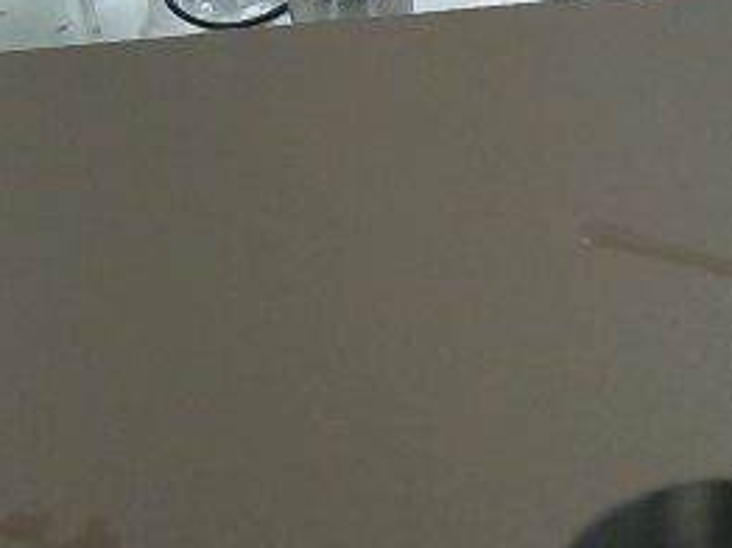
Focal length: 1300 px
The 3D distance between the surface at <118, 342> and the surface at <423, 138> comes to 11.5 centimetres.
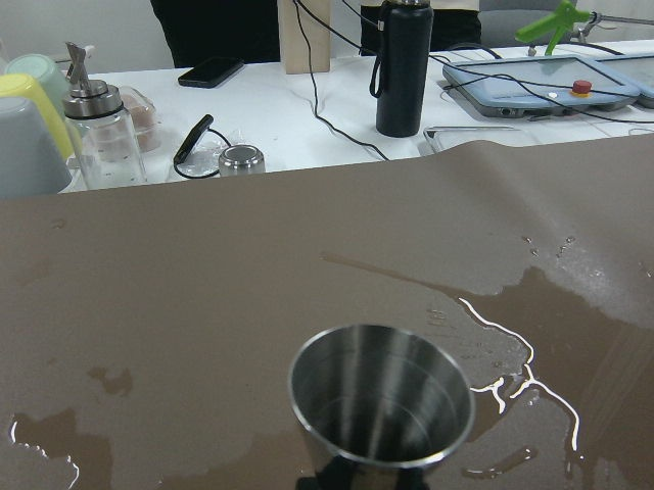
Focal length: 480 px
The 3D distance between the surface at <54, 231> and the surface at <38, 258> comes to 3.5 centimetres.
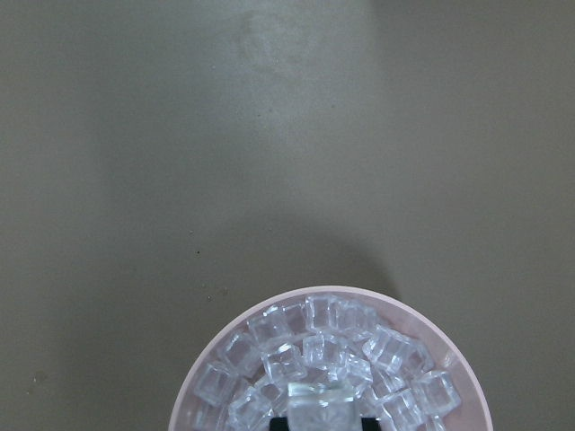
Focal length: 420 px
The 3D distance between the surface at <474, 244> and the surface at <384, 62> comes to 18.1 centimetres.
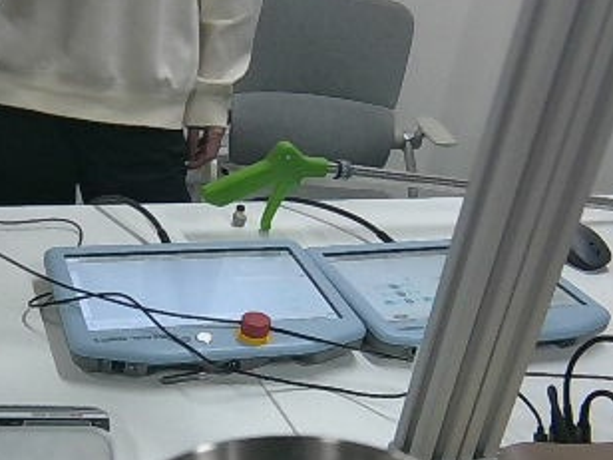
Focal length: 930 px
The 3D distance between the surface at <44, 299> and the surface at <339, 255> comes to 35.5 centimetres.
